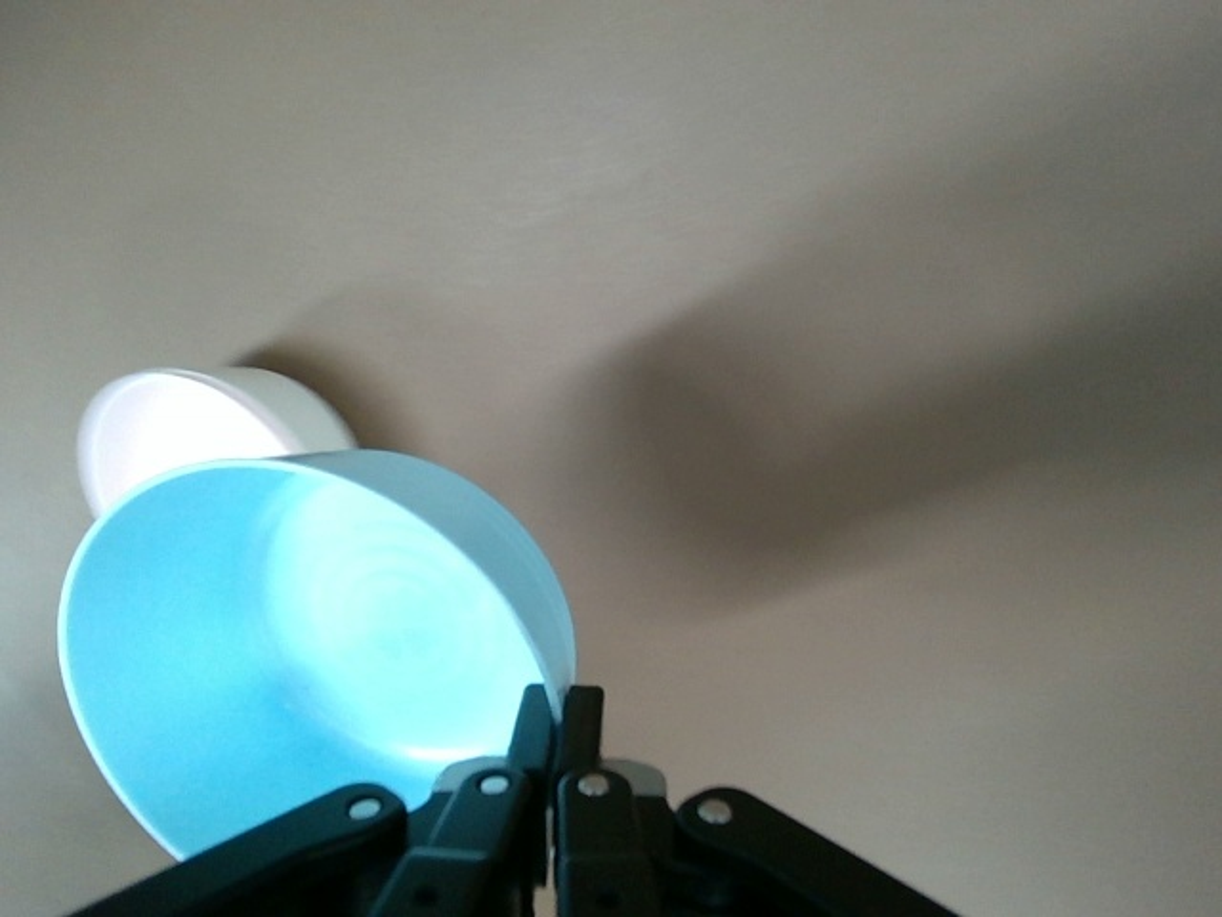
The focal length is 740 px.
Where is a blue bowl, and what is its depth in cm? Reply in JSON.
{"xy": [291, 629], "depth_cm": 19.6}
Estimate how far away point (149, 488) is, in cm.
15.2
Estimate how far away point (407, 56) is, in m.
0.276
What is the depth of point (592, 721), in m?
0.143
